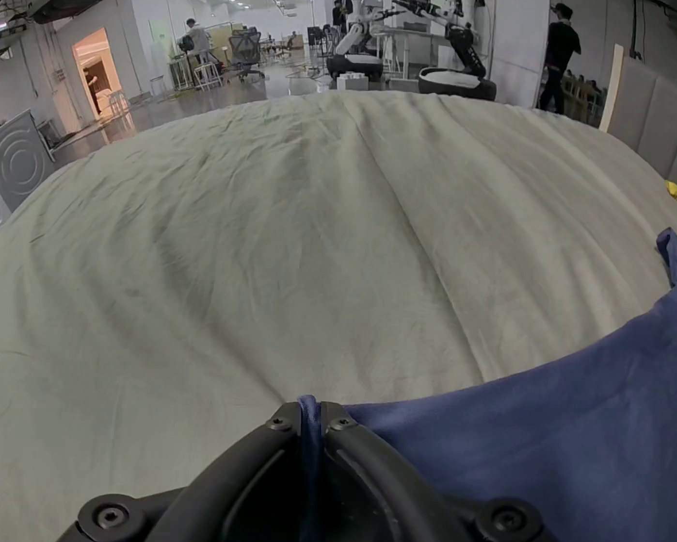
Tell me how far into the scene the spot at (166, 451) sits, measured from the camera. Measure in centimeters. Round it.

The scene depth at the spot at (166, 451) is 10 cm.

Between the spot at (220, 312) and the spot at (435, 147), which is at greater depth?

As for the spot at (220, 312) and the spot at (435, 147), the farther away is the spot at (435, 147).

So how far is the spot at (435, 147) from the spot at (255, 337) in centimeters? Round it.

A straight line from the spot at (435, 147) to the spot at (255, 337) would be 32 cm long.

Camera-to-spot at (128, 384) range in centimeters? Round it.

As far as I can tell, the spot at (128, 384) is 12 cm from the camera.

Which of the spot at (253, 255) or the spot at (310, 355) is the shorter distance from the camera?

Of the spot at (253, 255) and the spot at (310, 355), the lower depth value goes to the spot at (310, 355).

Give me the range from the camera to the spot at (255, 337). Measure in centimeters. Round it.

The spot at (255, 337) appears at a camera distance of 15 cm.

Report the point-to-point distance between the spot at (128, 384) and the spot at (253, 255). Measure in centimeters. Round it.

distance from the spot at (128, 384) to the spot at (253, 255) is roughly 12 cm

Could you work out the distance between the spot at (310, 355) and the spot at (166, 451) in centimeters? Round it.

The 3D distance between the spot at (310, 355) and the spot at (166, 451) comes to 9 cm.

